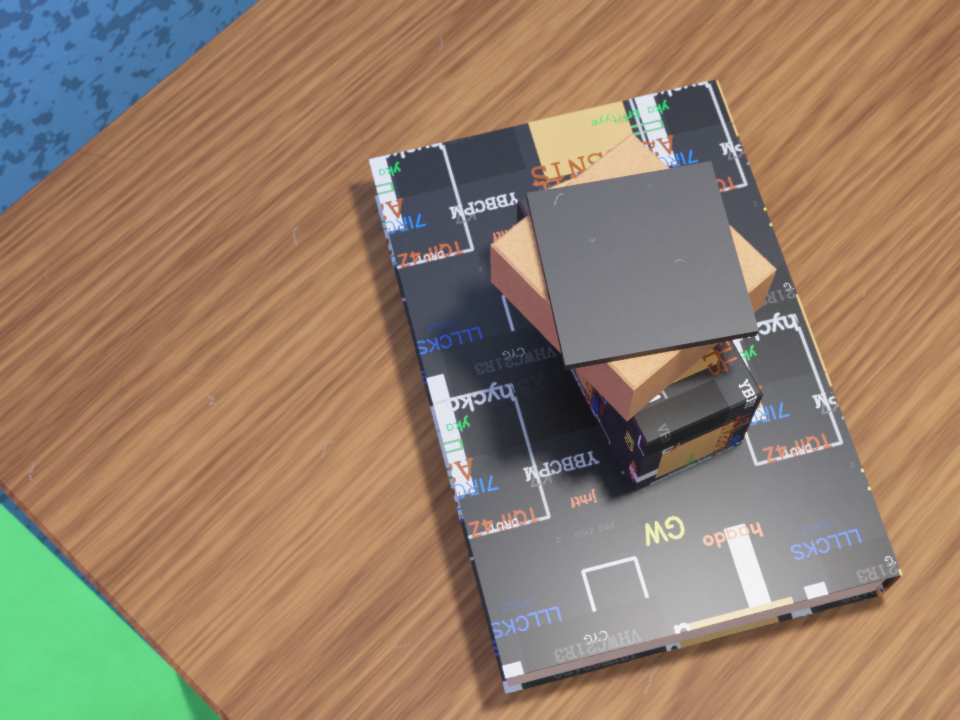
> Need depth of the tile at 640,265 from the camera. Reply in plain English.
Close to 45 cm.
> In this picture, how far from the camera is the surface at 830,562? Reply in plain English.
Roughly 49 cm.
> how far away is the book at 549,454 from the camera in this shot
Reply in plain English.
About 51 cm.
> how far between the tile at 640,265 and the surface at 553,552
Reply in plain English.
11 cm
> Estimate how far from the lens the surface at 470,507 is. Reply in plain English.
I'd estimate 50 cm.
